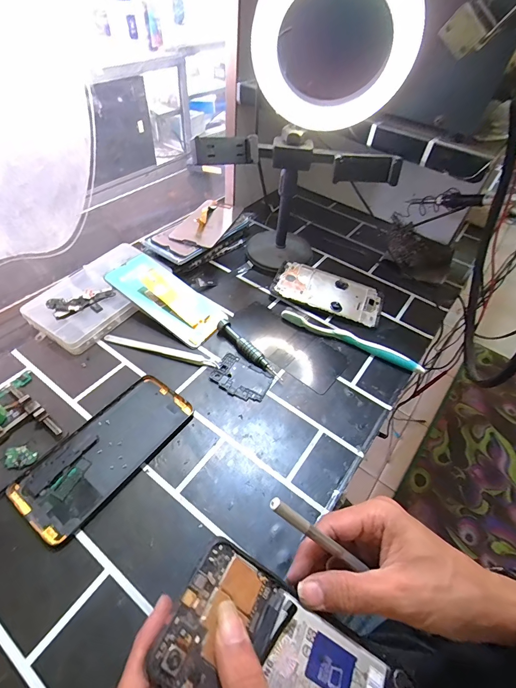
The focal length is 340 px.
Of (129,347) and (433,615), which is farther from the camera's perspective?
(129,347)

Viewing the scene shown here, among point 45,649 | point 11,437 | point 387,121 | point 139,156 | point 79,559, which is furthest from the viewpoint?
point 139,156

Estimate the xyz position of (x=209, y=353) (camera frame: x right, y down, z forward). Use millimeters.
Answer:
(-60, 11, 420)

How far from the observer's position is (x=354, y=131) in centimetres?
41.8

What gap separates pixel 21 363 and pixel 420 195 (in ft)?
2.125

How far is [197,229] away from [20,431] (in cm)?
36.1

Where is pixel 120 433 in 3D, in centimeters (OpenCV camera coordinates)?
(-13.8, 9.0, 34.3)

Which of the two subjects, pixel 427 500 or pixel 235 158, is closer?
pixel 235 158

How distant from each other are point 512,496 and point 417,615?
1233 mm

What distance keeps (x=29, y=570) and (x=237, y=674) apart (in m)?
0.194

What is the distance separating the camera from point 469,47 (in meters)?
0.287

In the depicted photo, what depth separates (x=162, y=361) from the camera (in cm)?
40.2

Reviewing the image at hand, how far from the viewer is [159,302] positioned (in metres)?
0.437

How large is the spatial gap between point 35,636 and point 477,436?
142.7cm

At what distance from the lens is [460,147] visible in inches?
14.64

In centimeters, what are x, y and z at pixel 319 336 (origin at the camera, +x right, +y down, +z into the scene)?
(8.1, -1.0, 44.8)

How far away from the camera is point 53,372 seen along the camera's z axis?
38.5 centimetres

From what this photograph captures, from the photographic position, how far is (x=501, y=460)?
121.3cm

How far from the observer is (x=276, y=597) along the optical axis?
0.693 ft

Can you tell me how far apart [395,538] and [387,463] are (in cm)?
105.2

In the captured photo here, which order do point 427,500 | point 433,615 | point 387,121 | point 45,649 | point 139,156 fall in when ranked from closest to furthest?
point 433,615 → point 45,649 → point 387,121 → point 139,156 → point 427,500

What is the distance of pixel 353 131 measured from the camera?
1.373ft

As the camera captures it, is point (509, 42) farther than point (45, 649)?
Yes
